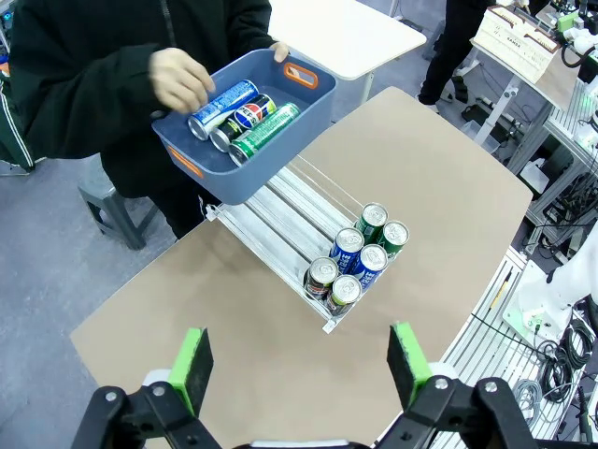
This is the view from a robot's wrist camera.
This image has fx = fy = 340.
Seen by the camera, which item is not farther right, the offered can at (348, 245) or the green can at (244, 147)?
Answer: the green can
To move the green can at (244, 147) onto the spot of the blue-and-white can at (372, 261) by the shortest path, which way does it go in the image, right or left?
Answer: right
